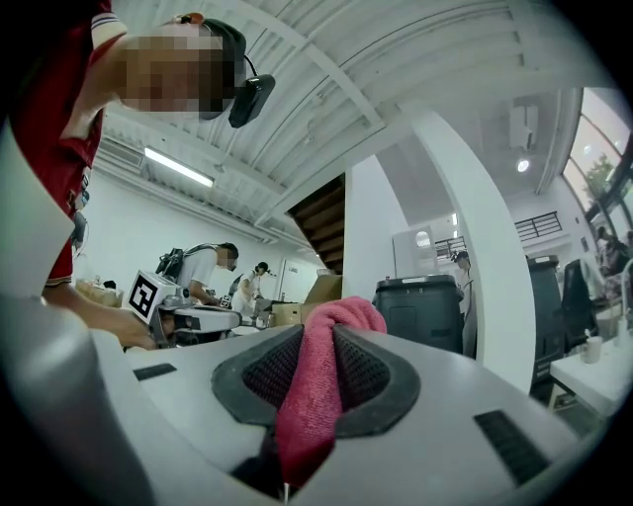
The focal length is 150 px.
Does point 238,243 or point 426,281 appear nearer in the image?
point 426,281

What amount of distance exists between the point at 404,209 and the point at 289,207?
2719 millimetres

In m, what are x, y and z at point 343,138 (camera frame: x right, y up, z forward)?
(0.295, 1.304, 1.475)

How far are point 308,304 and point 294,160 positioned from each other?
1884 mm

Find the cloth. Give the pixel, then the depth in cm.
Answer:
[315, 386], 8.1 cm

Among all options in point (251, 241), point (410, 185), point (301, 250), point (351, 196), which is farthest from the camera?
point (301, 250)

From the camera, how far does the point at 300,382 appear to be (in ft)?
0.275

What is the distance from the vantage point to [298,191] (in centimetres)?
211.1

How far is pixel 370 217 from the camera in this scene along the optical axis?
1624 millimetres

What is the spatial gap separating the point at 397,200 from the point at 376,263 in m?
2.328

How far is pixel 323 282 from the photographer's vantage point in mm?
1060

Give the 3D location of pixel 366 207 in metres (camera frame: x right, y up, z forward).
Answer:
(0.549, 0.506, 1.616)

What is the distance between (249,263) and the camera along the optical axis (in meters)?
3.459

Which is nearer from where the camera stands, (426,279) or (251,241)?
(426,279)

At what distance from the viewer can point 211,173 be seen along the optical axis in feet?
6.614

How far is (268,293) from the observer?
3.700 meters

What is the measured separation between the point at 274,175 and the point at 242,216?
1.659m

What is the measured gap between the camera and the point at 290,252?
14.095 ft
